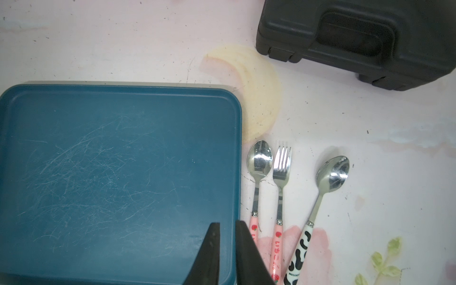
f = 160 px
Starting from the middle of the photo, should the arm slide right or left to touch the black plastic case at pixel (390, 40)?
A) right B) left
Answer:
A
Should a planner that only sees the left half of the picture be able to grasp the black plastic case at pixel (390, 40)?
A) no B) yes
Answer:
A
